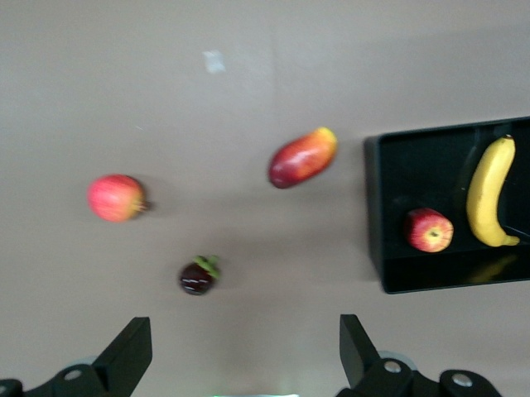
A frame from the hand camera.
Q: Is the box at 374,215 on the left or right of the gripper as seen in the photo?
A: Right
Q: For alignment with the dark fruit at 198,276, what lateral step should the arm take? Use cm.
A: 10.7cm to the left
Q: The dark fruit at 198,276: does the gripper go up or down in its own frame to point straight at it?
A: Down
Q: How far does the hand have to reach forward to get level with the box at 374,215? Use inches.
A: 13.3in
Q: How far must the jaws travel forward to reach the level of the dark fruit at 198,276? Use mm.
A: 367mm
